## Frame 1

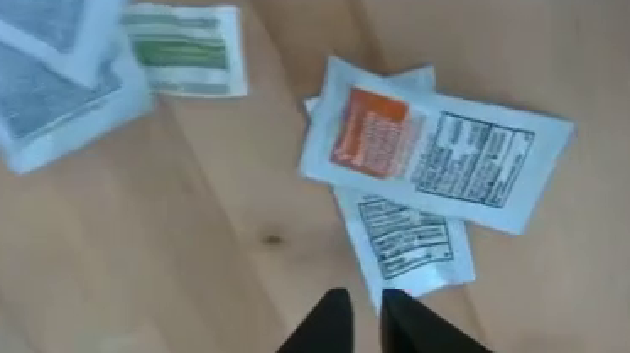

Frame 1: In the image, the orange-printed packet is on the right.
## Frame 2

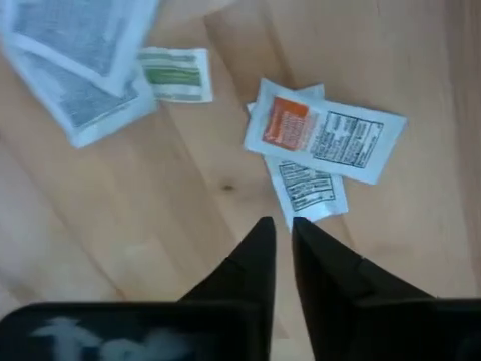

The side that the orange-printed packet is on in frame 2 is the right.
